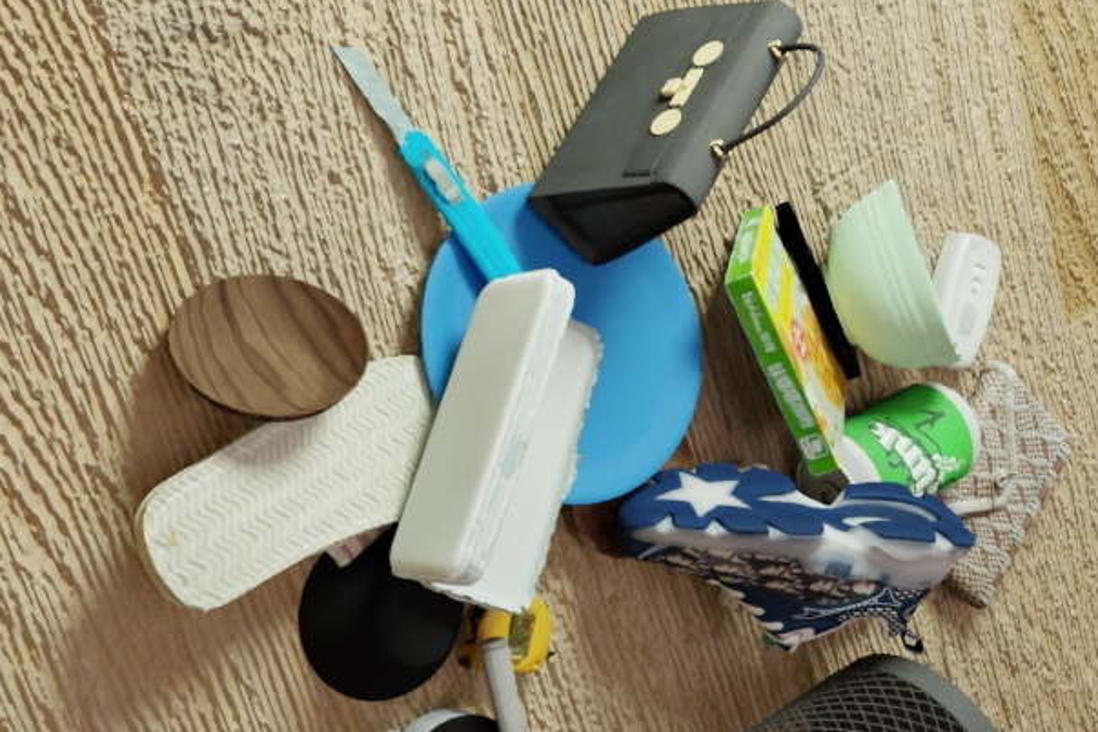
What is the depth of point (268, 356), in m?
1.003
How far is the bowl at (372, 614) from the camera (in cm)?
110.6
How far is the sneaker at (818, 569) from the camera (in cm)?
122.4
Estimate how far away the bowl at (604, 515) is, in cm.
121.8
